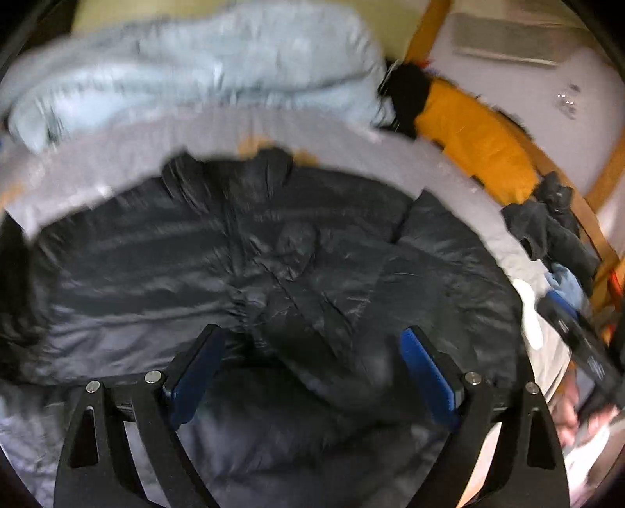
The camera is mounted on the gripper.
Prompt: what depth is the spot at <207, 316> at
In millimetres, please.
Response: about 165 millimetres

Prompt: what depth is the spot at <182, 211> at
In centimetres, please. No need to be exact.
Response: about 22 centimetres

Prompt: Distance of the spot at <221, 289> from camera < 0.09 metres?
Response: no

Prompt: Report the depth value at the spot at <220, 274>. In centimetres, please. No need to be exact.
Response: about 19 centimetres

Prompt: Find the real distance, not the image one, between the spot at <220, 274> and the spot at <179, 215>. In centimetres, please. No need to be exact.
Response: about 9 centimetres

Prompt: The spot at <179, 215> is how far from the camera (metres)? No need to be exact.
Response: about 0.22 metres

